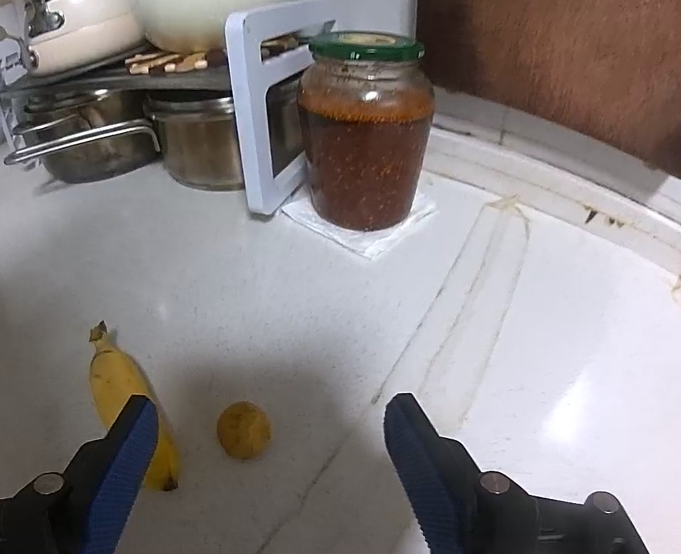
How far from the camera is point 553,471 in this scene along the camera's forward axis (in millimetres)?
185

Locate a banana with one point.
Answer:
[118, 373]

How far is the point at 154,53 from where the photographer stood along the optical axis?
1.059ft

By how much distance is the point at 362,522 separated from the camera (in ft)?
0.55

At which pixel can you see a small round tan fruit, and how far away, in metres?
[242,429], 0.179 metres

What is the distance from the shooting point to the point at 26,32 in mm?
291

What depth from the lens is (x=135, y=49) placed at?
33.4 centimetres

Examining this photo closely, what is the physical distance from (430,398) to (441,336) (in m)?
0.05

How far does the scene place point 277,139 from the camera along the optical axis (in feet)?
0.98

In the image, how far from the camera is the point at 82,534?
0.05 metres

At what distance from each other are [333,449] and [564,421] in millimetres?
137

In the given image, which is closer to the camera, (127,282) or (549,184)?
(127,282)

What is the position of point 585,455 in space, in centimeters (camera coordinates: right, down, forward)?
(14.5, 9.7, 19.1)

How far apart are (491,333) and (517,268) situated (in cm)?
7.7

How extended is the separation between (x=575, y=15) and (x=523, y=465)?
1.035 ft

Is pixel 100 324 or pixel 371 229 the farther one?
pixel 371 229

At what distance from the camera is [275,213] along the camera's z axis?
34.6cm

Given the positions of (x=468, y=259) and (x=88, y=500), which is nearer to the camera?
(x=88, y=500)

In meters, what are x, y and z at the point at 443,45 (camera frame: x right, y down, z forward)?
(0.097, -0.198, 0.313)
